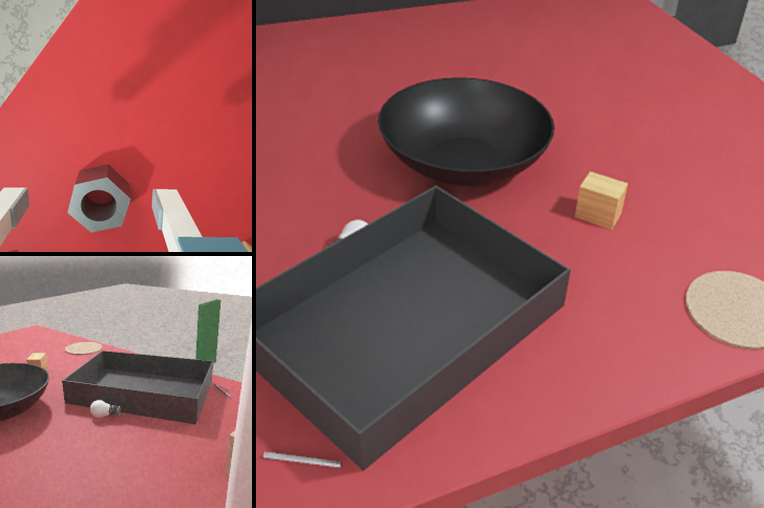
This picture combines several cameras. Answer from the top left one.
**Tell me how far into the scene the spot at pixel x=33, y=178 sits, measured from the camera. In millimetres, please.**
approx. 169 mm

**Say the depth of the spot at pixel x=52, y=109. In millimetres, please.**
approx. 155 mm

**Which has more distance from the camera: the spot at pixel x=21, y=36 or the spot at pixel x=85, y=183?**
the spot at pixel x=21, y=36

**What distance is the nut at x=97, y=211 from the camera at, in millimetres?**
approx. 166 mm

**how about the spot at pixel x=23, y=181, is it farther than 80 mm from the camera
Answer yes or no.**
yes

